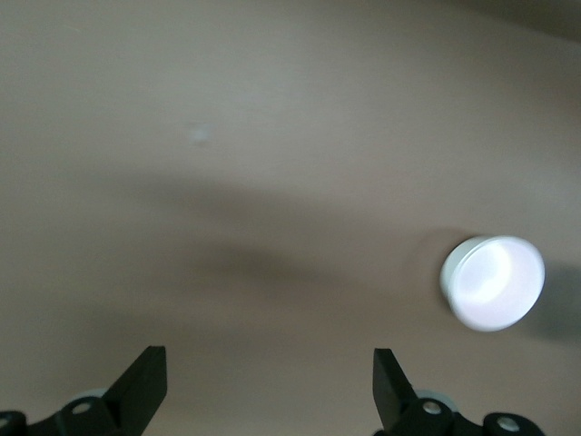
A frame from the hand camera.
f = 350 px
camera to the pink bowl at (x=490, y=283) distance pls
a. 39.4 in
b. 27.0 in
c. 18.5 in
c

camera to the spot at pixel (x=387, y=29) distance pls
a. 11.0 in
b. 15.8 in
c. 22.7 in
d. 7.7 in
b

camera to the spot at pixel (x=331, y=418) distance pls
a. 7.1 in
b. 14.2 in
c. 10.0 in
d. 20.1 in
d

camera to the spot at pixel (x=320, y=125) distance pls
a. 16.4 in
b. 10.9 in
a

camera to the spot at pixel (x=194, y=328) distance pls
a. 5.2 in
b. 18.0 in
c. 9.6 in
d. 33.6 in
b

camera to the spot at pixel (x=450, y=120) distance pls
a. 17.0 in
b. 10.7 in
a

